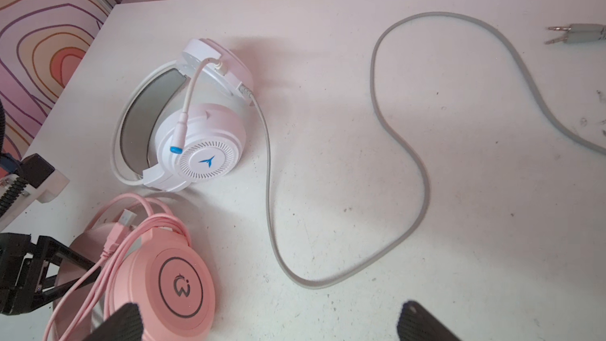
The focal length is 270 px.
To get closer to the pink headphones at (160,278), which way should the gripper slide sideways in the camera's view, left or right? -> Left.
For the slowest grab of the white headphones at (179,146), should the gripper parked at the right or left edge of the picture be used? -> Right.
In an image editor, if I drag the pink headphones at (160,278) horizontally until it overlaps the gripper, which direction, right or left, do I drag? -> Right.
